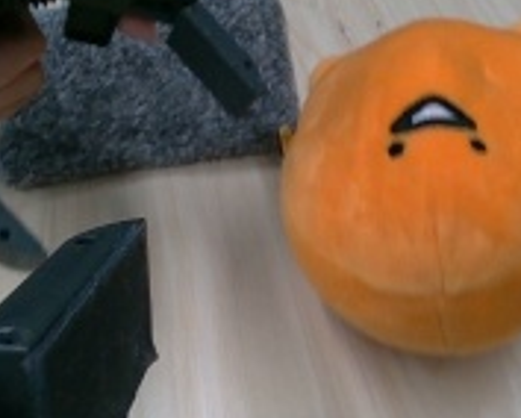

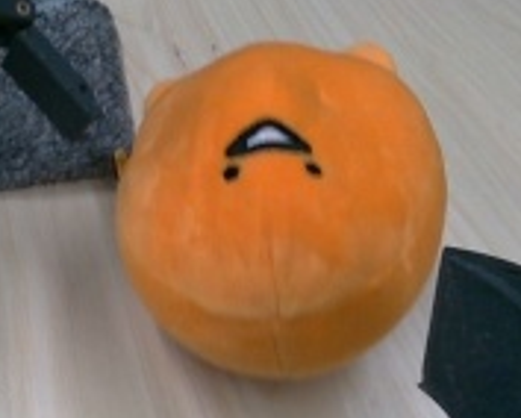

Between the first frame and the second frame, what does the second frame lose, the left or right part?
left
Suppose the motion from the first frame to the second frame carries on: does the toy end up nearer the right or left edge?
left
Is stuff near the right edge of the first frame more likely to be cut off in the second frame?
no
